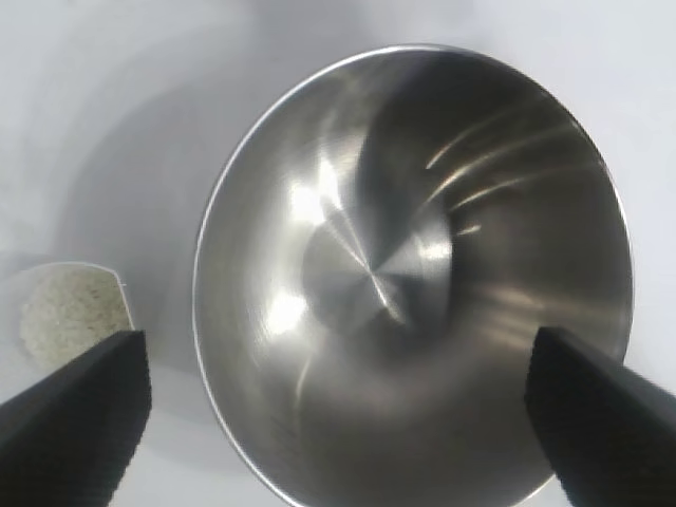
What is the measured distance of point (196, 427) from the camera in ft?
1.01

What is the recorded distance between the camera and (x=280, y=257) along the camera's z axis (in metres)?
0.30

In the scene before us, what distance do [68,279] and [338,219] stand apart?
141mm

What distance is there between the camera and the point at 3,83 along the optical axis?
273 mm

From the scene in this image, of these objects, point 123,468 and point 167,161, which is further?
point 167,161

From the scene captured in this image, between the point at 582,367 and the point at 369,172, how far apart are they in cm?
21.6

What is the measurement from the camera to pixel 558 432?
111 millimetres

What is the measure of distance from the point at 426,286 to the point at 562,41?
7.05 inches

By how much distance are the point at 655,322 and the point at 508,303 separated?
14.6 centimetres

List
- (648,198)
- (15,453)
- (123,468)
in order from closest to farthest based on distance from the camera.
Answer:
(15,453)
(123,468)
(648,198)

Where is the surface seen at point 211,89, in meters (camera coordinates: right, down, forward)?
(-0.073, -0.082, 0.298)

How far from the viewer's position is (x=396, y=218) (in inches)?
12.47

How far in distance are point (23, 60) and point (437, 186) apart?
22.3 centimetres

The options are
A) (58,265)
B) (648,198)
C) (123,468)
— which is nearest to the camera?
(123,468)

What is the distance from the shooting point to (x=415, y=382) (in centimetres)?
30.4

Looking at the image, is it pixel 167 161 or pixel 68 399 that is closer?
pixel 68 399

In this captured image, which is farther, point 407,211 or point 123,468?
point 407,211

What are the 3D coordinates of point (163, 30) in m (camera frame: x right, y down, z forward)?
(-0.098, -0.112, 0.293)

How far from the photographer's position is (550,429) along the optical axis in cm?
11.4

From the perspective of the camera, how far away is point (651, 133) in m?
0.36

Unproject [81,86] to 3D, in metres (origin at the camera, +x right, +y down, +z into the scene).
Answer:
(-0.137, -0.079, 0.284)

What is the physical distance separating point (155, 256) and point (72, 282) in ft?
0.14

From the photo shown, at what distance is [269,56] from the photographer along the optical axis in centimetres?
30.3
